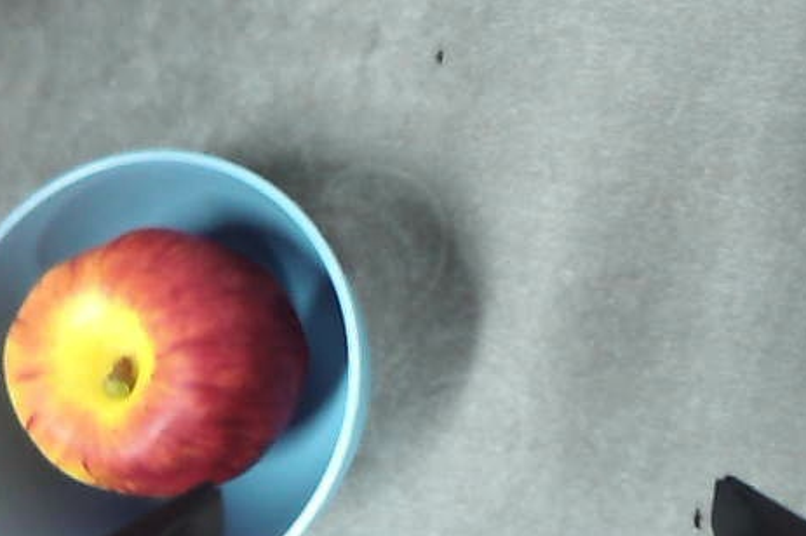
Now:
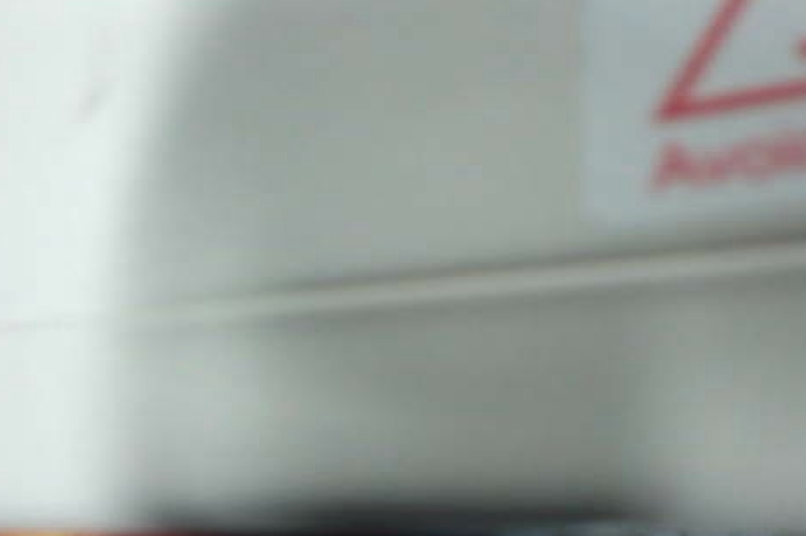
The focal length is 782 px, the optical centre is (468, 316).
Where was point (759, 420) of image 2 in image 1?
out of view
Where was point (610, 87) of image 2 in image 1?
out of view
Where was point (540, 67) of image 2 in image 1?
out of view
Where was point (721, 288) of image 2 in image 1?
out of view
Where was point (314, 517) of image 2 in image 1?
out of view
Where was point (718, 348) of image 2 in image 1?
out of view
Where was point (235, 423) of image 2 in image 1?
out of view
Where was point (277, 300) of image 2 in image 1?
out of view
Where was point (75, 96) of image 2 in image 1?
out of view
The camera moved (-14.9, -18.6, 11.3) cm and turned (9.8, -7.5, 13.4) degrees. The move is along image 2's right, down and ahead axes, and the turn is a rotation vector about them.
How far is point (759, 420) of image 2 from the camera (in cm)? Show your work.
In image 1: out of view, so can't triangulate
Depth by eye ~ 8.6 cm
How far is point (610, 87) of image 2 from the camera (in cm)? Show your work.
In image 1: out of view, so can't triangulate
Depth by eye ~ 9.0 cm
